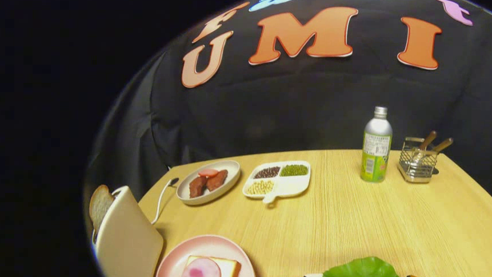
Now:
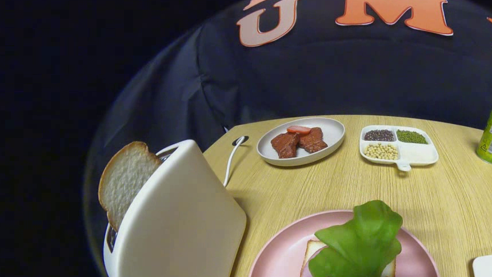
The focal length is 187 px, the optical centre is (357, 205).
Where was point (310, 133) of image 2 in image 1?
[216, 175]
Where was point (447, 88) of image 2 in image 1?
[346, 115]
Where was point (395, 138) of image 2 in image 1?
[278, 173]
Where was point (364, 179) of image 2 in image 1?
[241, 212]
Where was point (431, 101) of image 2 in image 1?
[331, 131]
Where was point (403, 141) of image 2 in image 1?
[283, 176]
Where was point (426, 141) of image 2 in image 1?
[305, 172]
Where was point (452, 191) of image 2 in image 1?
[311, 216]
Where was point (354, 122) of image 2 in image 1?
[258, 161]
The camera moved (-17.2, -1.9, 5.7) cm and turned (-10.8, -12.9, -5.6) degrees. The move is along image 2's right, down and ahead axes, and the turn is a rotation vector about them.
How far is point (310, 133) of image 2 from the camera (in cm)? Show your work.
Same point in image 1: (216, 175)
Lens distortion: too large to triangulate
Depth by eye ≈ 40.5 cm
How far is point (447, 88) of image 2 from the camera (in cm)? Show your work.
Same point in image 1: (346, 115)
Lens distortion: too large to triangulate
Depth by eye ≈ 44.9 cm
